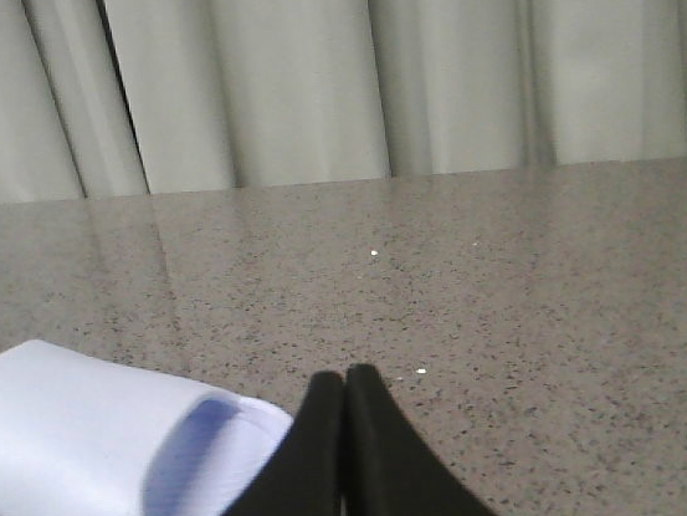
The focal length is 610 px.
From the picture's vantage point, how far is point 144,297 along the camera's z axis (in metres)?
0.418

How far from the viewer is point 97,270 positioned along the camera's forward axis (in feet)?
1.559

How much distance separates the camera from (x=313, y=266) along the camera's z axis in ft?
1.431

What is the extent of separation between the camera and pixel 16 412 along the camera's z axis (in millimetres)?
205

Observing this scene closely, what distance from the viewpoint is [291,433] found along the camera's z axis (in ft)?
0.293

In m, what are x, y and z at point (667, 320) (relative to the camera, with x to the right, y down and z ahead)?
(0.168, 0.032, 0.317)

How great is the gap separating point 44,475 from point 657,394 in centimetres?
23.9

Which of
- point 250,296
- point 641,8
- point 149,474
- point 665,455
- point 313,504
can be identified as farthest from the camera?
point 641,8

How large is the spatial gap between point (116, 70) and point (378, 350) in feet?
1.565

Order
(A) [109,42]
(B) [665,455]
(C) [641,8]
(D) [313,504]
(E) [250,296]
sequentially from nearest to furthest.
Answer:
(D) [313,504] < (B) [665,455] < (E) [250,296] < (C) [641,8] < (A) [109,42]

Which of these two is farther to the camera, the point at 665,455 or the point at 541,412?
the point at 541,412

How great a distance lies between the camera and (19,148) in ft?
2.201

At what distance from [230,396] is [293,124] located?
436 mm

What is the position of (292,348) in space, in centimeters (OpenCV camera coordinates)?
(-2.8, 4.9, 33.2)

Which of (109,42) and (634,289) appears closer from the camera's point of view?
(634,289)

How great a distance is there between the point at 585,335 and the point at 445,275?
4.13 inches

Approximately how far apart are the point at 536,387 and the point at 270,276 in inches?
8.27

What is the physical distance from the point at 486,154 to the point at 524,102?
6.1 centimetres

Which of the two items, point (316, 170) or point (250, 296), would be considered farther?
point (316, 170)

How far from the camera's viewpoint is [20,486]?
0.186 metres

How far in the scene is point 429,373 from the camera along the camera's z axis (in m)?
0.297

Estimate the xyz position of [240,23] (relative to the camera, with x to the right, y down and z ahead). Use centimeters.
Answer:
(-10.3, -23.5, 60.9)

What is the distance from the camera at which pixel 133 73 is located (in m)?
0.623
